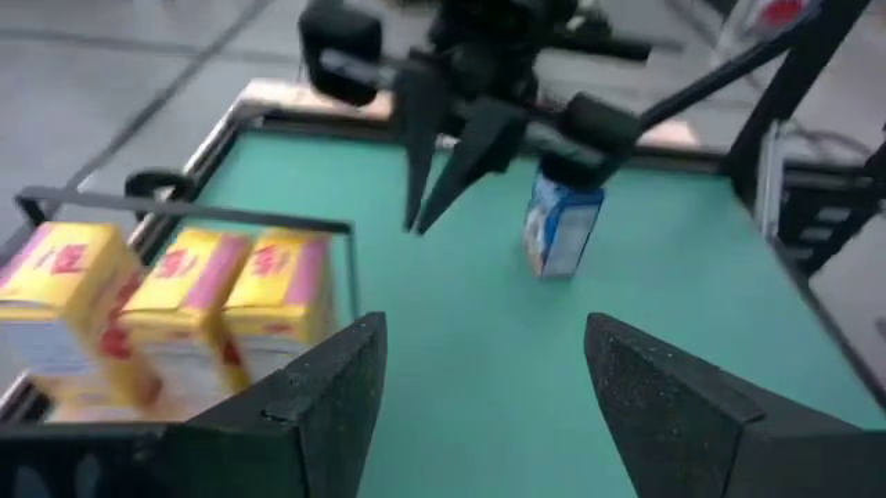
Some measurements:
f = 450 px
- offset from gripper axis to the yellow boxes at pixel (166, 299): Left 6.1 in, down 1.8 in
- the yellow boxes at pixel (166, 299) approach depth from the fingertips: 4.4 in
